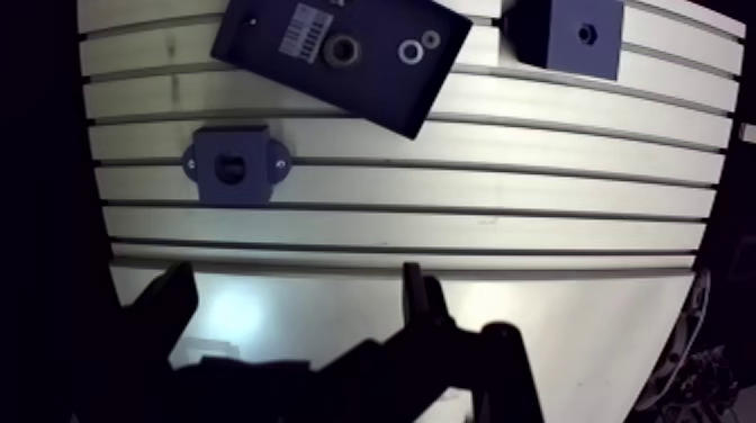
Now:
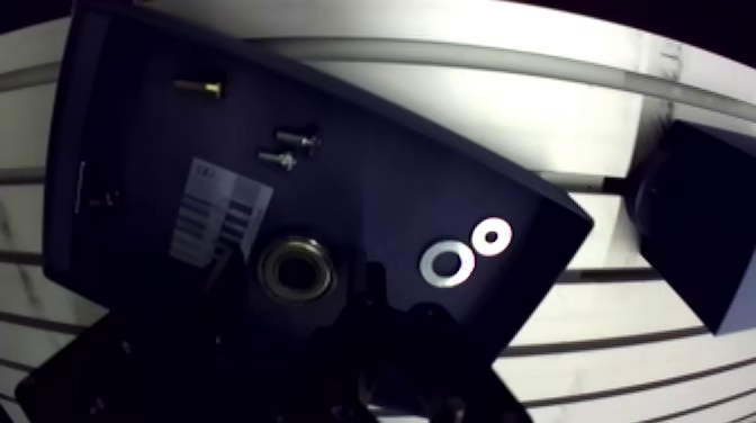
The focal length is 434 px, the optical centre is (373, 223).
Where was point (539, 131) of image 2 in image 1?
out of view
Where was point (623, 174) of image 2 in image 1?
[499, 16]
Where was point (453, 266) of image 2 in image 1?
[414, 53]
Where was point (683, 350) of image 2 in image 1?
[578, 143]
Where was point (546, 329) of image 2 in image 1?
[466, 102]
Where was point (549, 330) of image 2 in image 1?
[468, 103]
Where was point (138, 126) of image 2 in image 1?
out of view
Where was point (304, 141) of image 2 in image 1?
out of view
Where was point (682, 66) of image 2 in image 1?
out of view
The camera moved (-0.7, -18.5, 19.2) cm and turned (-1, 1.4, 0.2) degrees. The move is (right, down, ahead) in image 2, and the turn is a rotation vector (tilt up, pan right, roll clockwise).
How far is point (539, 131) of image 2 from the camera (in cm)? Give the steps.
Same point in image 1: out of view, so can't triangulate
Depth by eye ≈ 16.7 cm
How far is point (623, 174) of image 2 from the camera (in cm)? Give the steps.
Same point in image 1: (499, 16)
Lens distortion: too large to triangulate
Depth by eye ≈ 17.6 cm
